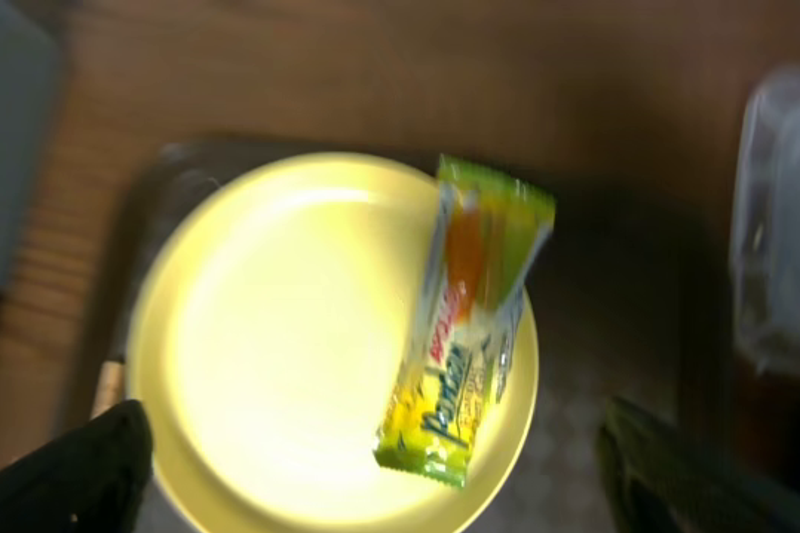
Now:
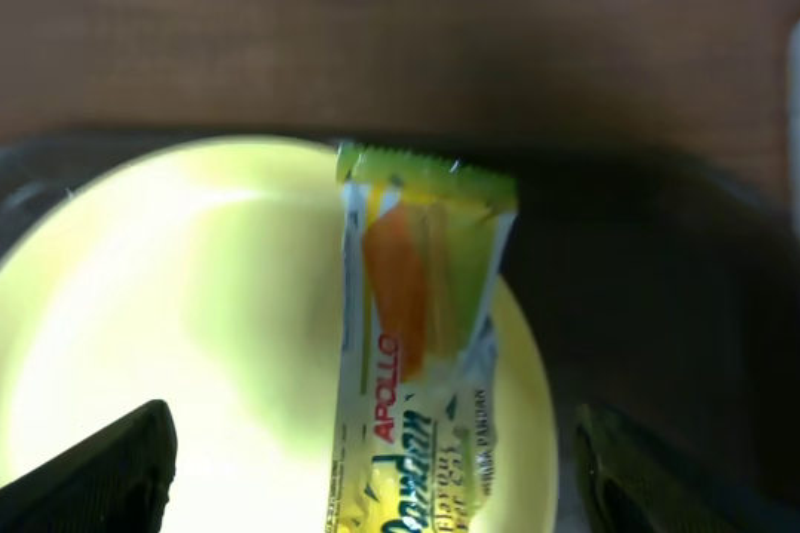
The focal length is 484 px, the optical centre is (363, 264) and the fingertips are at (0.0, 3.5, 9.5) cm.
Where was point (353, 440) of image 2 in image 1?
[417, 353]
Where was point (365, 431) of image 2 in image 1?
[425, 349]
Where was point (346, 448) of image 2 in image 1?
[412, 356]
